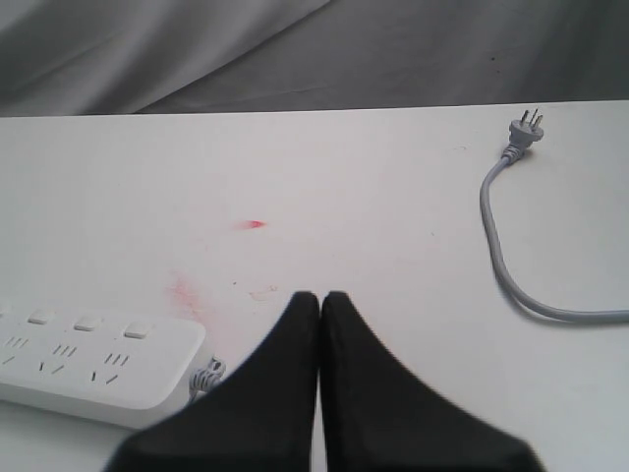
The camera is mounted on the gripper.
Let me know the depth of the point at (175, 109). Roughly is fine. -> Approximately 137 cm.
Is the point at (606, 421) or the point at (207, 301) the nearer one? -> The point at (606, 421).
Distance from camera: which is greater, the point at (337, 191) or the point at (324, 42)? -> The point at (324, 42).
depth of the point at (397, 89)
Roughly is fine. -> Approximately 124 cm.
